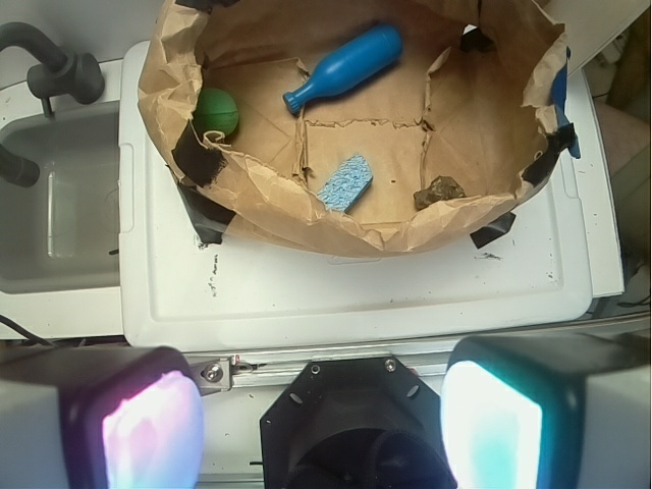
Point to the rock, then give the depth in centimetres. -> (438, 192), 28 centimetres
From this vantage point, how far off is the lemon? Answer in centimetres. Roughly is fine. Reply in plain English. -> The camera can't see the lemon from here.
